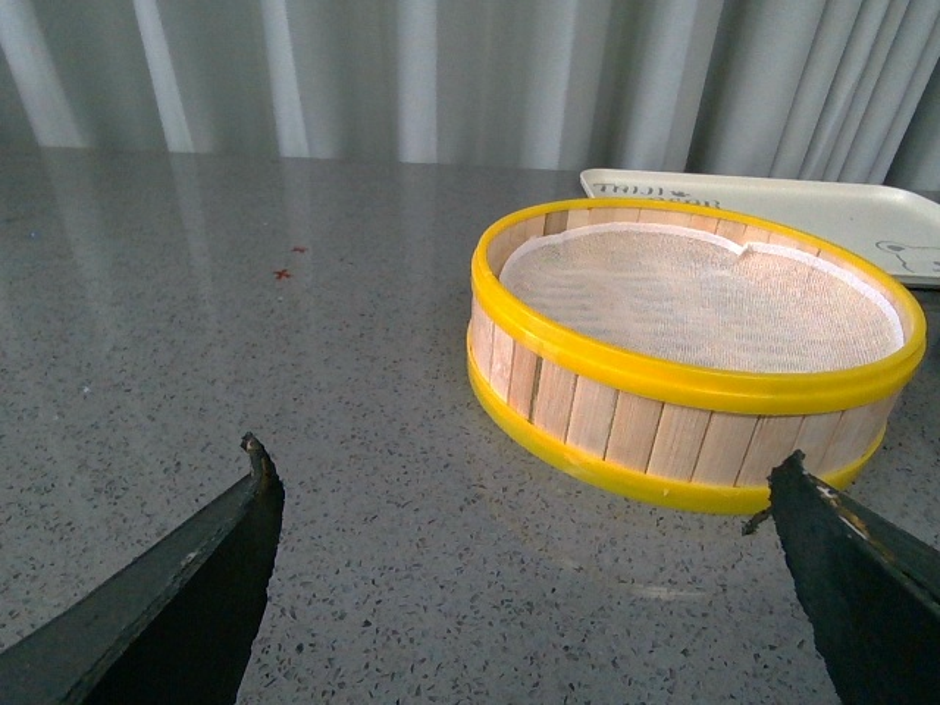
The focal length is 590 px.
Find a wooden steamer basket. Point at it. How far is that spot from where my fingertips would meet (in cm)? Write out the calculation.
Where the fingertips would meet: pixel (520, 484), depth: about 10.2 cm
Wooden steamer basket: pixel (651, 429), depth: about 22.3 cm
Ahead = object depth - fingertip depth = 22.3 - 10.2 = 12.1 cm
Right of the fingertips: about 6.0 cm
Down from the fingertips: about 0.5 cm
Distance = sqrt(ahead^2 + right^2 + down^2) = sqrt(12.1^2 + 6.0^2 + 0.5^2) = 13.5 cm
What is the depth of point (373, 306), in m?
0.387
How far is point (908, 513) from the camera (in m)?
0.245
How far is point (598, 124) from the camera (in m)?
0.701
